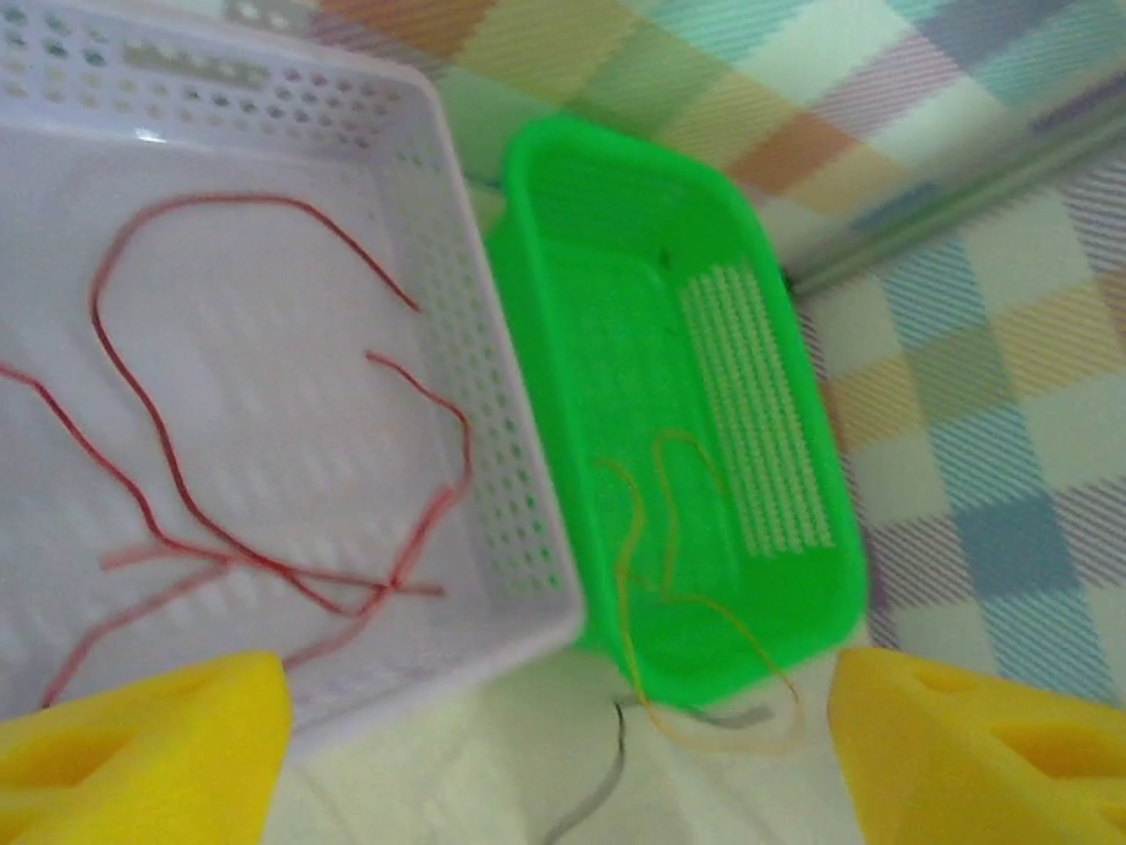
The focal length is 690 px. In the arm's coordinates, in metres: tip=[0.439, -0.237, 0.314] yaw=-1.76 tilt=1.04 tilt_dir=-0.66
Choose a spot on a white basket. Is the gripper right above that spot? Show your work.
White basket: at (243, 315)
Where the gripper would land: (154, 718)
Offset right in the image ≈ 0.001 m
Offset up in the image ≈ 0.205 m
Image right, in the arm's axes = (cos(yaw), sin(yaw)) = (cos(-1.76), sin(-1.76)) = (-0.188, -0.982)
Image up, in the arm's axes = (-sin(yaw), cos(yaw)) = (0.982, -0.188)
Move = offset right × image right + offset up × image up = 0.001 × (-0.188, -0.982) + 0.205 × (0.982, -0.188) = (0.201, -0.040) m
Goal = tip + move = (0.439, -0.237) + (0.201, -0.040) = (0.640, -0.277) m
Length of the move = √(0.201² + (-0.040)²) = 0.205 m
Lined up (within 0.02 m)? 0.205 ≥ 0.02, so no
